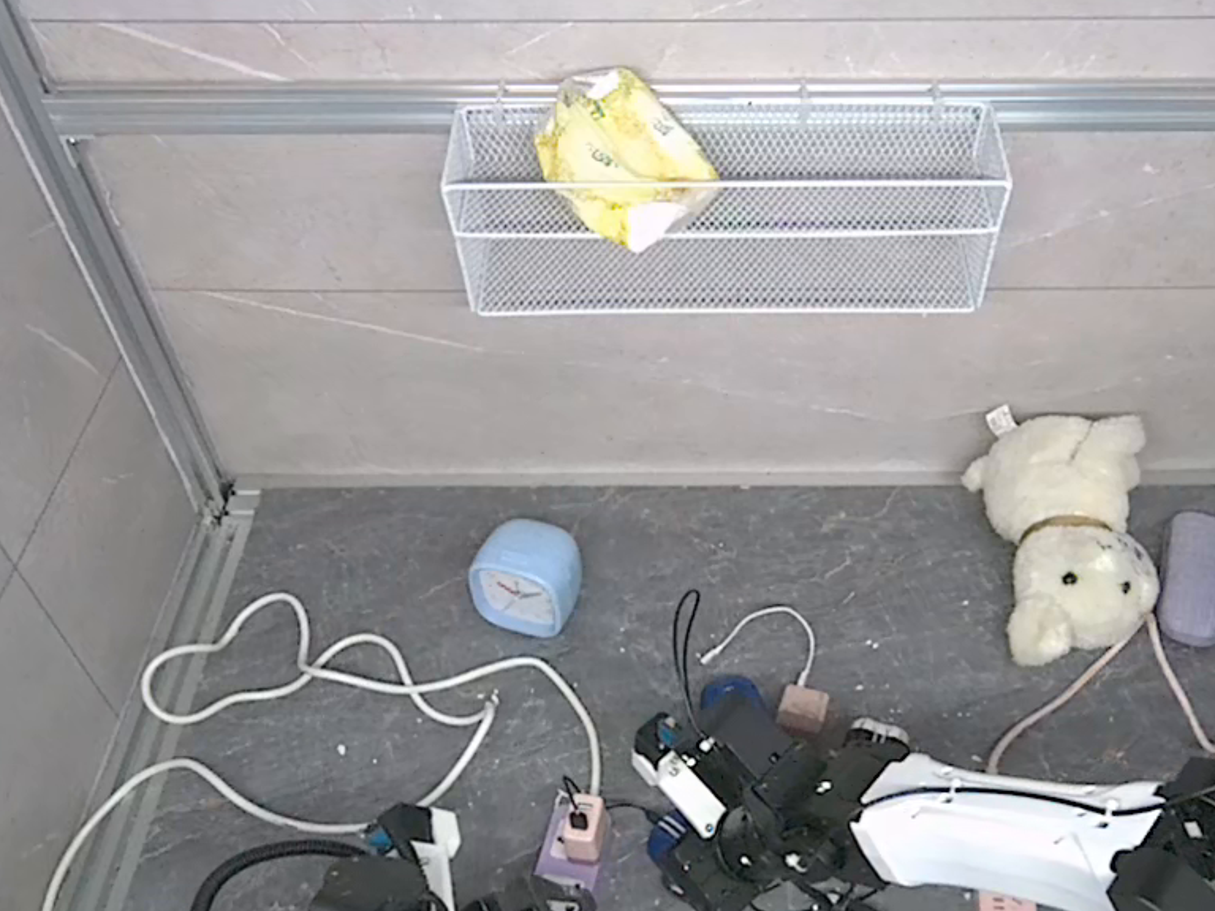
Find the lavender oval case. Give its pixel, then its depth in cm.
(1195, 597), 109.6 cm
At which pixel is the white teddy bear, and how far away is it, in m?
(1084, 574), 1.048 m
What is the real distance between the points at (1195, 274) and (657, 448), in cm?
55.5
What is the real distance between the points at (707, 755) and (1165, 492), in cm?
72.5
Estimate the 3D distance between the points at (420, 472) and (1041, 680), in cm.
69.2
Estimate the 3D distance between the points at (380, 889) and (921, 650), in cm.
61.1
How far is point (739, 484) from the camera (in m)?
1.234
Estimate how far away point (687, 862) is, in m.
0.824
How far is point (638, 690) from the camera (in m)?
1.072
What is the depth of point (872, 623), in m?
1.115
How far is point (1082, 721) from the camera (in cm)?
105.5
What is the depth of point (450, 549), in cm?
117.5
